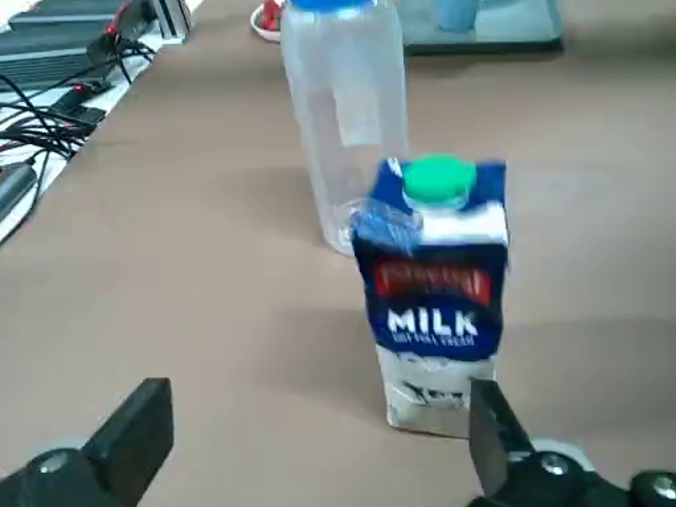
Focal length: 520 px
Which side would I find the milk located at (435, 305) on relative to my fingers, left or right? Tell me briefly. Hmm, right.
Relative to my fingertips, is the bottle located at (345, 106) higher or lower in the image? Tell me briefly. The bottle located at (345, 106) is higher in the image.
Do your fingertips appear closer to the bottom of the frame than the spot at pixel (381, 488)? No.
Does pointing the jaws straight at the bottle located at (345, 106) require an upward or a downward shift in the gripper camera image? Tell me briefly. Up, in its own frame.
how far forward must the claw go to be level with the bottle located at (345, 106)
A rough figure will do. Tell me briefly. Roughly 241 millimetres.
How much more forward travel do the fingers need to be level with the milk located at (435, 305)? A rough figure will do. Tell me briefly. Something like 107 millimetres.
